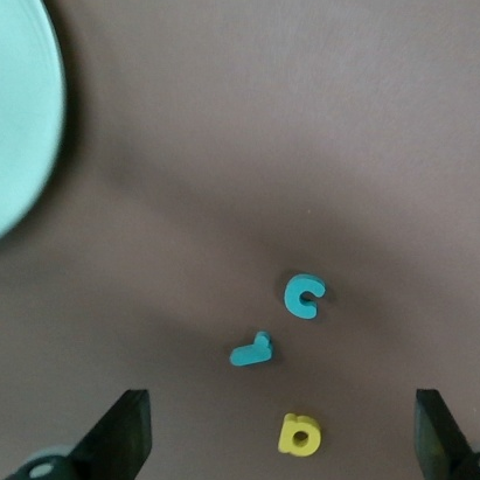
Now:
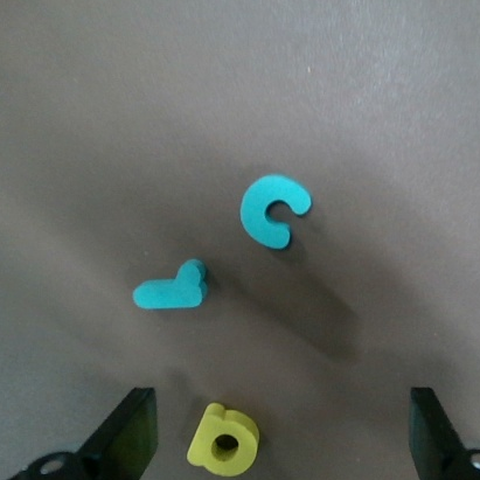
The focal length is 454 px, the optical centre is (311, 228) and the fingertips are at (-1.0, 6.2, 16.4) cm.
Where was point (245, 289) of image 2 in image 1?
[296, 344]
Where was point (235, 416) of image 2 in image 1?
[304, 419]
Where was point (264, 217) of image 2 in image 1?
[299, 302]
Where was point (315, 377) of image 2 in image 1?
[348, 389]
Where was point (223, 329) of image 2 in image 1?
[287, 370]
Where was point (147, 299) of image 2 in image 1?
[239, 359]
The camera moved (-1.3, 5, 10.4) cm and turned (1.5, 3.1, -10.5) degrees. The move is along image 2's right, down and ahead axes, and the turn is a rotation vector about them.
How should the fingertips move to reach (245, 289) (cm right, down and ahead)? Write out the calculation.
In image 1: (296, 344)
Lens distortion: small
With the camera's turn undone = (296, 344) rotated by (-1.5, -3.1, 10.5) degrees = (249, 350)
Shift in y = 350 - 289 = 61 px
Pixels from centre = 350 - 228 = 122 px
Depth = (focal length × move down - pixels from centre × move ahead) / shift = (454 × 5 - 122 × 10.4) / 61 = (2270 - 1268.8) / 61 = 1001.2 / 61 = 16.4 cm
Right of the camera = (x - centre x) × depth / focal length = (245 - 311) × 16.4 / 454 = -2.4 cm
Down from the camera = (y - centre y) × depth / focal length = (289 - 228) × 16.4 / 454 = 2.2 cm
Offset = (right, down, depth) - fingertips = (-2.4, 2.2, 16.4) - (-1.0, 6.2, 16.4) = (-1.4, -4.0, 0.0) cm
Between the fingers? no
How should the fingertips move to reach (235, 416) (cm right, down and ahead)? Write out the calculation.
In image 1: (304, 419)
Lens distortion: small
With the camera's turn undone = (304, 419) rotated by (-1.5, -3.1, 10.5) degrees = (243, 427)
Shift in y = 427 - 416 = 11 px
Pixels from centre = 427 - 228 = 199 px
Depth = (focal length × move down - pixels from centre × move ahead) / shift = (454 × 5 - 199 × 10.4) / 11 = (2270 - 2069.6) / 11 = 200.4 / 11 = 18.2 cm
Right of the camera = (x - centre x) × depth / focal length = (235 - 311) × 18.2 / 454 = -3.0 cm
Down from the camera = (y - centre y) × depth / focal length = (416 - 228) × 18.2 / 454 = 7.5 cm
Offset = (right, down, depth) - fingertips = (-3.0, 7.5, 18.2) - (-1.0, 6.2, 16.4) = (-2.0, 1.3, 1.8) cm
Between the fingers? no
